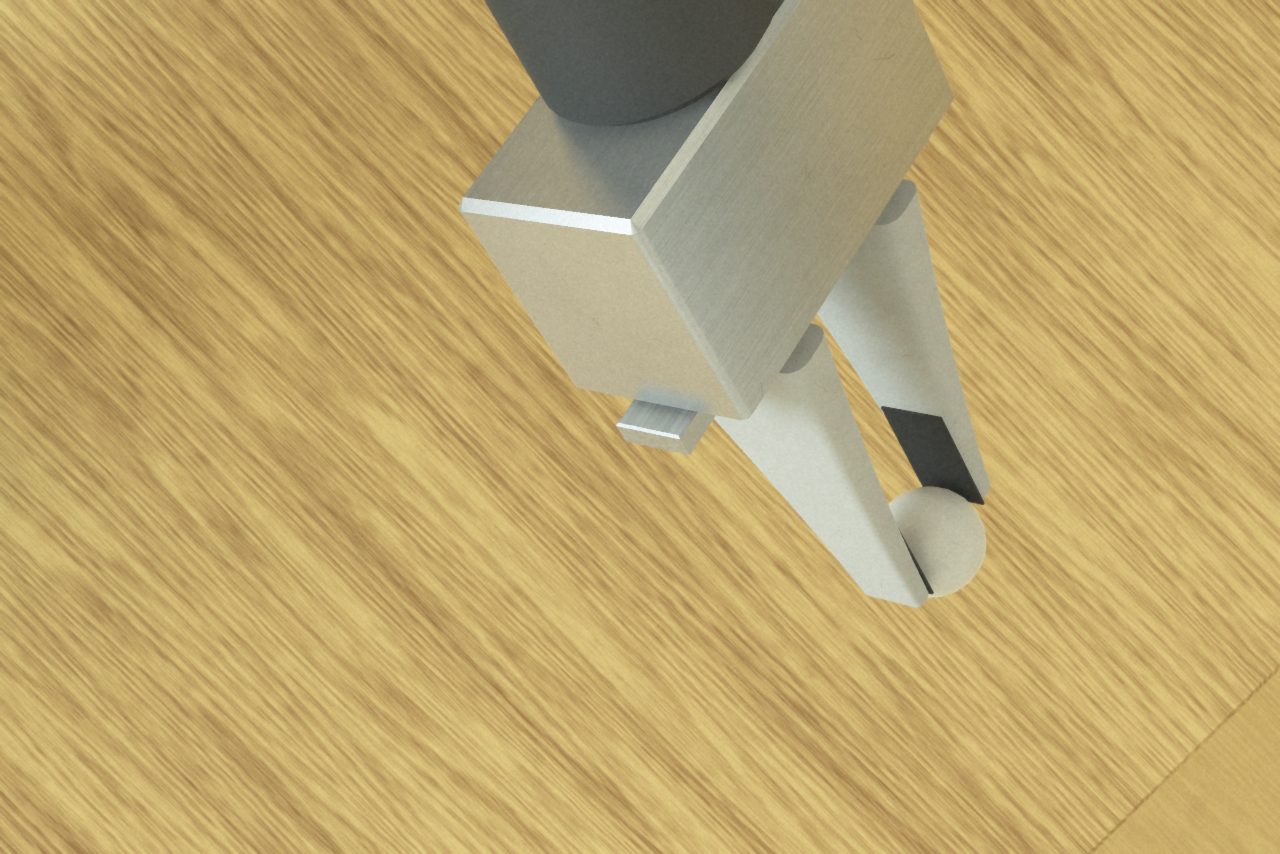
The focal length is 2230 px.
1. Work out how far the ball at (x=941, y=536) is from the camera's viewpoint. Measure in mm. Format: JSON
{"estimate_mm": 521}
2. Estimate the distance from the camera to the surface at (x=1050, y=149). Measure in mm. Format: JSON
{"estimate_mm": 859}
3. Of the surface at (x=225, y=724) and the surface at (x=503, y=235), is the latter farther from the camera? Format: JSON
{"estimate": false}
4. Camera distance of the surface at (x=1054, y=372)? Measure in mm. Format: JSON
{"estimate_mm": 861}
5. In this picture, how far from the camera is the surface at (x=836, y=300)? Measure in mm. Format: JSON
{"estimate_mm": 497}
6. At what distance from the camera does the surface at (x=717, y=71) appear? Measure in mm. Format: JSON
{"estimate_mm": 407}
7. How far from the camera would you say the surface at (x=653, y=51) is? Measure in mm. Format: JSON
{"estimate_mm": 400}
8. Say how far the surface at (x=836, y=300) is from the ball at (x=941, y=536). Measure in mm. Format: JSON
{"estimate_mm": 64}
